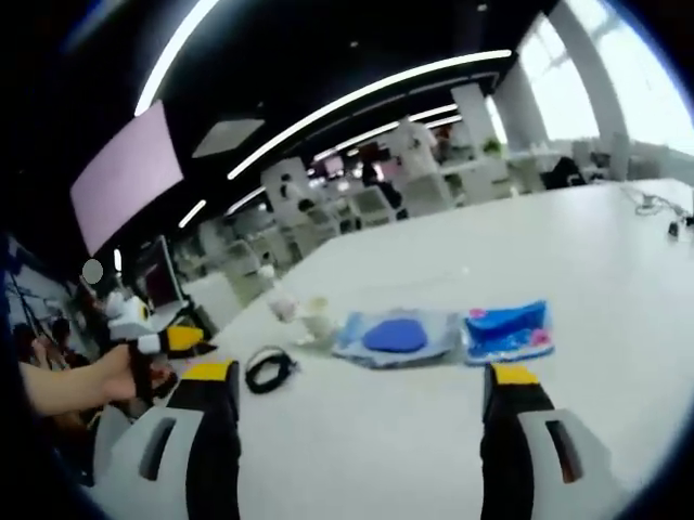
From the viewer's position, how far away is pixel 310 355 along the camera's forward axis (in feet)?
1.367

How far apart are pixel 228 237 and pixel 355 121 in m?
4.160

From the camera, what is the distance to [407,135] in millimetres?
2289

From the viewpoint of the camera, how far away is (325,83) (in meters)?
2.983

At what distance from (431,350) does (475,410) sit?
0.387 feet

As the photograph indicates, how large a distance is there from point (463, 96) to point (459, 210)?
16.644 ft

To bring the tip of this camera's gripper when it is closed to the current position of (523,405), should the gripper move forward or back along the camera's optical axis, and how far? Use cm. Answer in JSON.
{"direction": "back", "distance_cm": 7.5}

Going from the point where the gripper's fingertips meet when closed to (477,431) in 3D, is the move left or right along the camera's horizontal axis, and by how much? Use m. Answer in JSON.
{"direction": "right", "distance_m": 0.118}

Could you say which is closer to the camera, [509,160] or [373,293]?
[373,293]

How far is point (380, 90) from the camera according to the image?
391.8 cm

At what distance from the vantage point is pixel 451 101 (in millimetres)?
4129

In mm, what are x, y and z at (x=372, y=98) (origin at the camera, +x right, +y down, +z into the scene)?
(309, -3648, 4068)

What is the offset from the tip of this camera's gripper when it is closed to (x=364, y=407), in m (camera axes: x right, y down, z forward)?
(-0.002, 0.139, 0.142)

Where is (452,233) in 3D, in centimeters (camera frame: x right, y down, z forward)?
(31.8, -10.5, 72.7)

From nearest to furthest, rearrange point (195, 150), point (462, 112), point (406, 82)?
1. point (195, 150)
2. point (406, 82)
3. point (462, 112)

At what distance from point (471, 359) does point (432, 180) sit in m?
2.027

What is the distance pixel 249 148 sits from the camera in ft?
13.369

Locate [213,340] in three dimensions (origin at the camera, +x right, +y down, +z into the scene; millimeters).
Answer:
(-481, 253, 623)

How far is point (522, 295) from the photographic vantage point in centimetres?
33.6

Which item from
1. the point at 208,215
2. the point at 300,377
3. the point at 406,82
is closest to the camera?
the point at 300,377

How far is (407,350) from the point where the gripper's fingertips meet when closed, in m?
0.227

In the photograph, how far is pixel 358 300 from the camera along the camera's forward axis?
553 millimetres

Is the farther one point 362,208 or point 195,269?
point 195,269

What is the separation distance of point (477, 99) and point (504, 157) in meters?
2.734

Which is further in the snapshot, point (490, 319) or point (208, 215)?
point (208, 215)

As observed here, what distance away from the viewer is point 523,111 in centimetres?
291.2

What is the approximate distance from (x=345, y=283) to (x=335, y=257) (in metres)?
0.301
